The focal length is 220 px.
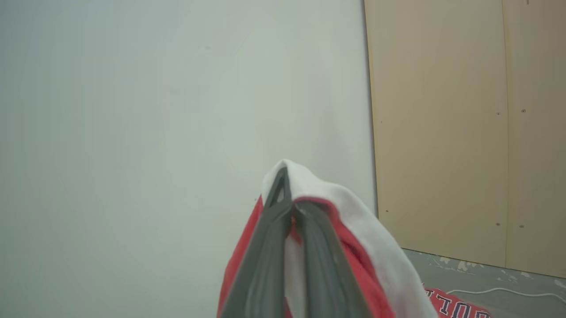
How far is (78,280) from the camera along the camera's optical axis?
1.120 feet

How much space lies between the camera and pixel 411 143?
84.5 cm

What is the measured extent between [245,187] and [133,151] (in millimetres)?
284

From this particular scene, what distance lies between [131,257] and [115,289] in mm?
60

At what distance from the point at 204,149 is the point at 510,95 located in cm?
95.0

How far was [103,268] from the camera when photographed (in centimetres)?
36.9

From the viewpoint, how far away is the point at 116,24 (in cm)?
35.3

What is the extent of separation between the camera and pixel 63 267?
329 mm

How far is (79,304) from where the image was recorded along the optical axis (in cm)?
34.0

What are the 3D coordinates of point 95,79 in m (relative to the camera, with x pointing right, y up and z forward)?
(-0.343, 0.159, 0.370)

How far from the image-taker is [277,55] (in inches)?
27.50

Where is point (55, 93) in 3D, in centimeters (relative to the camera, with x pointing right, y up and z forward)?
(-37.9, 12.1, 33.1)

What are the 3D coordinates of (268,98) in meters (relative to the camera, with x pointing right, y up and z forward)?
(-0.051, 0.216, 0.674)

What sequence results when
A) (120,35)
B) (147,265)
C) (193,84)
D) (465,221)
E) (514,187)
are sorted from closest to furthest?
(120,35) → (147,265) → (193,84) → (514,187) → (465,221)

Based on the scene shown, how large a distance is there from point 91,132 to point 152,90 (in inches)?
5.57

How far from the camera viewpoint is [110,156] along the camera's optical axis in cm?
38.7

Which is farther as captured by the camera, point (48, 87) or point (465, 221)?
point (465, 221)

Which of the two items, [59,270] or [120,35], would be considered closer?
[59,270]

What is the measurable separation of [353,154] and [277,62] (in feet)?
1.542

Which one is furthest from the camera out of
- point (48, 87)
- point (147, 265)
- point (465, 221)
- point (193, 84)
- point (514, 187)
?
point (465, 221)

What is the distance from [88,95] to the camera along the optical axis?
1.189 feet

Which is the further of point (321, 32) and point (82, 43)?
point (321, 32)

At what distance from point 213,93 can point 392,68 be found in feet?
2.335
